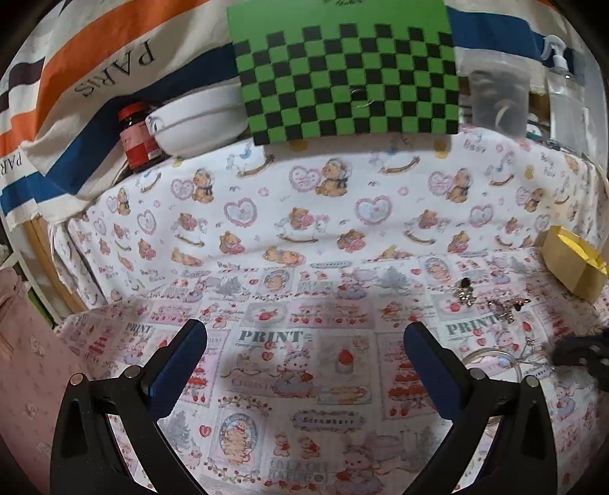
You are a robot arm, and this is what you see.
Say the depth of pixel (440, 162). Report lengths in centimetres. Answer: Somewhere near 17.9 cm.
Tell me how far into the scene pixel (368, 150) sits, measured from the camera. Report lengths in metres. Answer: 0.183 m from the camera.
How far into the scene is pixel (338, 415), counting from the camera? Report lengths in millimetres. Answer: Depth: 121 mm.
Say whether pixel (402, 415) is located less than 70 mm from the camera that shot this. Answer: No
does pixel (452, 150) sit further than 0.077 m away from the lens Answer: Yes
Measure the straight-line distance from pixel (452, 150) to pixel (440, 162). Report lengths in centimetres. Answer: approx 1.8 cm
